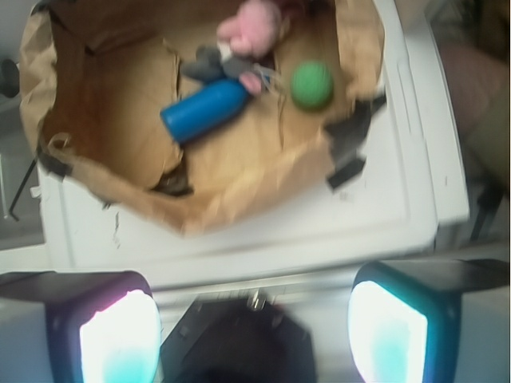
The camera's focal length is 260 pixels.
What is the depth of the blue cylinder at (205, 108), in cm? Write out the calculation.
Real size ≈ 9.0 cm
Edge pixels: (168, 129), (243, 88)
Size in pixels = √((243 - 168)² + (129 - 88)²) = 85 px
Depth = focal length × real size / size in pixels = 260 × 9.0 / 85 = 27.5 cm
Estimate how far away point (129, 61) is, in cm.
31.5
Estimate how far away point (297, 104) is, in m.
0.296
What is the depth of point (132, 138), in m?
0.310
